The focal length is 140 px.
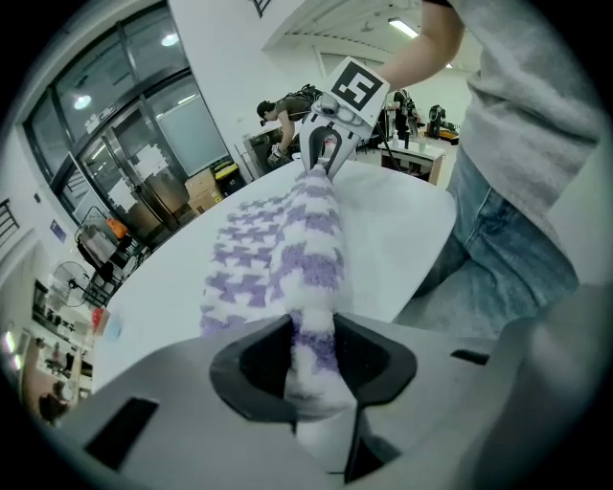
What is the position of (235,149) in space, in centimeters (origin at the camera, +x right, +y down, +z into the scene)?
(-142.8, -182.5, 238.7)

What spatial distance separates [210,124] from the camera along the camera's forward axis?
1990mm

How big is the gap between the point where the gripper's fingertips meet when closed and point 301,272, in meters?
0.03

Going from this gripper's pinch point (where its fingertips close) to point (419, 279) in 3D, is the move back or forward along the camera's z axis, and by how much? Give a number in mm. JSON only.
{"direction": "forward", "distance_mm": 35}

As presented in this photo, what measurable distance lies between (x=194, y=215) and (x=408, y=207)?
3635 mm

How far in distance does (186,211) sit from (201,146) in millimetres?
1380

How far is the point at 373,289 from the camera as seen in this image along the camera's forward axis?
15.6cm

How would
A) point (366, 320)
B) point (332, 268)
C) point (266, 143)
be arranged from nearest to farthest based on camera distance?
1. point (366, 320)
2. point (332, 268)
3. point (266, 143)

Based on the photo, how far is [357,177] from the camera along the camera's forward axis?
0.34 metres

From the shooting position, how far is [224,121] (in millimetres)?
1966

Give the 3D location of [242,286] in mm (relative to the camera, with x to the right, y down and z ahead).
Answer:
(-81, 55, 168)

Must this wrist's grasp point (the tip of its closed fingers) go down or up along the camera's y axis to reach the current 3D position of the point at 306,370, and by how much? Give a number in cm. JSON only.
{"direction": "down", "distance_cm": 3.1}

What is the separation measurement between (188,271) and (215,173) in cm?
296.7

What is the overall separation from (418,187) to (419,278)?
0.23 m

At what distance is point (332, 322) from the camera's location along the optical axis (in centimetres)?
9.8

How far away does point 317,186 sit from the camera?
0.607 ft

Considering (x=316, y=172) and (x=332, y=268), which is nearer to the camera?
(x=332, y=268)

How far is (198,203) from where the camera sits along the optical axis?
2.04 metres

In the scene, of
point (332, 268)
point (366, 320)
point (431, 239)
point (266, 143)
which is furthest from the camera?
point (266, 143)

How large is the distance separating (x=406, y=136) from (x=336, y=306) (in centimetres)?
198.6

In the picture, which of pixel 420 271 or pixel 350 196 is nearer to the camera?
pixel 420 271

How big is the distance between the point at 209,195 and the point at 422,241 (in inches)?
107.54

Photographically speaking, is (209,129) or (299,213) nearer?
(299,213)

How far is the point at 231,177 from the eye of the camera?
7.779ft

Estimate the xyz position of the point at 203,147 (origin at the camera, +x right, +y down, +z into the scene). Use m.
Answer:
(-2.046, -1.861, 2.177)

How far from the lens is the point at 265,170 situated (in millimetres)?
2247

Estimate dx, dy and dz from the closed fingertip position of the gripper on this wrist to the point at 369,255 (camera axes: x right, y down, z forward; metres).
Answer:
(0.075, -0.037, 0.077)
